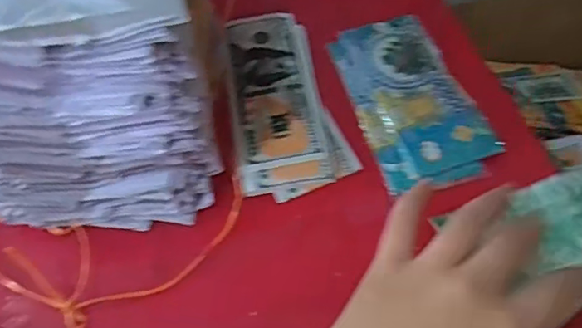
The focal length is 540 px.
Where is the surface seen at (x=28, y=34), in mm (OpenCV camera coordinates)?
(-124, -61, 253)

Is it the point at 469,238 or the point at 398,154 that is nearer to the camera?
the point at 469,238

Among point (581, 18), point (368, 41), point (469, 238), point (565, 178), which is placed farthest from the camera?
point (581, 18)

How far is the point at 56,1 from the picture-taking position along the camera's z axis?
259 millimetres

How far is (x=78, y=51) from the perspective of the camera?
0.876ft

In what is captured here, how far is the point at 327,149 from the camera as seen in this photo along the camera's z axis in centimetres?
37.7

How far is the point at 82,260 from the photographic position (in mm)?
331

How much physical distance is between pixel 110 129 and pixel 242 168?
0.315ft

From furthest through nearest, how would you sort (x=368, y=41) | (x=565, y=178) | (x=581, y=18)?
(x=581, y=18)
(x=368, y=41)
(x=565, y=178)

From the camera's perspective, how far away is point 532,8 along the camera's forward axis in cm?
99.8

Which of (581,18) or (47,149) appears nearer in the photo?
(47,149)

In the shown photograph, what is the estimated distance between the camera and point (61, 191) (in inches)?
13.41

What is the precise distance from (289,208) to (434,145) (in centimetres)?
10.9

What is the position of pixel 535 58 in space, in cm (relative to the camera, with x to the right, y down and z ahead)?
(46.2, -19.9, 102.6)

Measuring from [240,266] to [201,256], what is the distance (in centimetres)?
2.7

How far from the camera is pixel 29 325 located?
0.318 m

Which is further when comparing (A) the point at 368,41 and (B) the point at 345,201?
(A) the point at 368,41

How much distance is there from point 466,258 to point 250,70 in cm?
23.3

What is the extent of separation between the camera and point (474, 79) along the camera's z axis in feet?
1.336

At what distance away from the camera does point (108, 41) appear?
0.266 metres

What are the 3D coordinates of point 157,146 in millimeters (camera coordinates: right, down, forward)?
(-79, -10, 317)

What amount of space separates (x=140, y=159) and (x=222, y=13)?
16.8 cm

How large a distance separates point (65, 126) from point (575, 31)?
946 millimetres
